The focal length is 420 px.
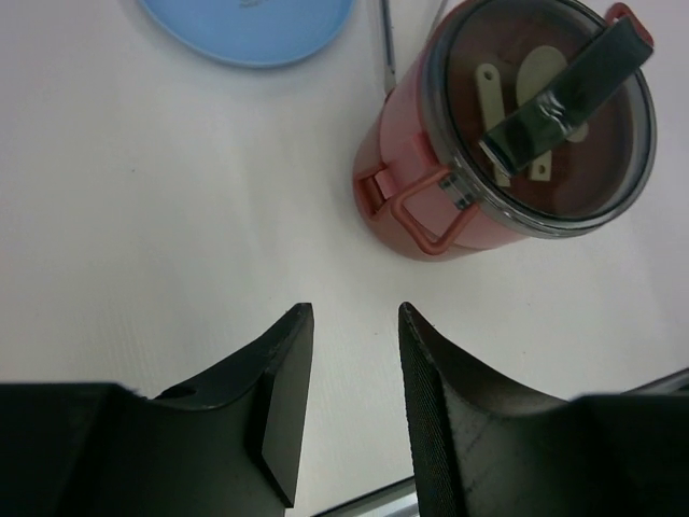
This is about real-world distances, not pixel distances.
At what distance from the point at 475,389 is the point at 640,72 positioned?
0.850 ft

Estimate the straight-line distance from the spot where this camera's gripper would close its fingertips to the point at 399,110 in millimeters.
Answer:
153

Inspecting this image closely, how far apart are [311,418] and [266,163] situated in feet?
0.717

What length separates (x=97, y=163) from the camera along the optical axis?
0.330 metres

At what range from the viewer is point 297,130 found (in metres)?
0.377

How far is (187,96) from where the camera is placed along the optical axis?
1.170 ft

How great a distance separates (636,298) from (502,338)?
0.174m

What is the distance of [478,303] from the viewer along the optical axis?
0.397 m

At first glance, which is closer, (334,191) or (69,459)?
(69,459)

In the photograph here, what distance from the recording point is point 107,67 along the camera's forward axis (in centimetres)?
34.3

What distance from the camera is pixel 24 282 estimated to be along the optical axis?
30.5 cm

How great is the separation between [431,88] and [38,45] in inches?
12.75

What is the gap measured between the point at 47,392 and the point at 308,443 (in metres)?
0.335

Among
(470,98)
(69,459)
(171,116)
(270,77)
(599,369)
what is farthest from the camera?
(599,369)

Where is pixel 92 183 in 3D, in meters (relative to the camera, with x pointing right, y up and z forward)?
(-0.203, 0.059, 0.327)

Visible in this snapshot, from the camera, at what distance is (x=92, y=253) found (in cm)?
31.9

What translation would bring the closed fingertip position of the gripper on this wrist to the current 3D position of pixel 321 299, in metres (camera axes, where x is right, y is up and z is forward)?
(-0.025, -0.016, 0.210)

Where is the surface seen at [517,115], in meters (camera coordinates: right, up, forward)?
(0.077, 0.066, 0.193)

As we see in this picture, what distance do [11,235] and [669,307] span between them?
625 millimetres

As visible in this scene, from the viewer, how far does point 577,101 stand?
0.191 m

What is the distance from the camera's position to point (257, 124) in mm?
368

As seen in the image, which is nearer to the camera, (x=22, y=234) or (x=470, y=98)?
(x=470, y=98)

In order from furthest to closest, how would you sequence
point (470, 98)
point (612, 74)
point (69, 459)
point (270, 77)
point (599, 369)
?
point (599, 369)
point (270, 77)
point (470, 98)
point (612, 74)
point (69, 459)

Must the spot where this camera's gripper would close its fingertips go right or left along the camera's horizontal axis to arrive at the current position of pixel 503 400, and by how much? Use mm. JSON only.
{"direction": "right", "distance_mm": 24}

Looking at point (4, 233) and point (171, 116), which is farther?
point (171, 116)

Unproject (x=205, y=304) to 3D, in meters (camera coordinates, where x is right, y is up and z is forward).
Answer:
(-0.116, -0.036, 0.335)

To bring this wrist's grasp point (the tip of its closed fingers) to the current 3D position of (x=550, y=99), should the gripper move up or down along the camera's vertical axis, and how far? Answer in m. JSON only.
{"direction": "up", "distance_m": 0.092}
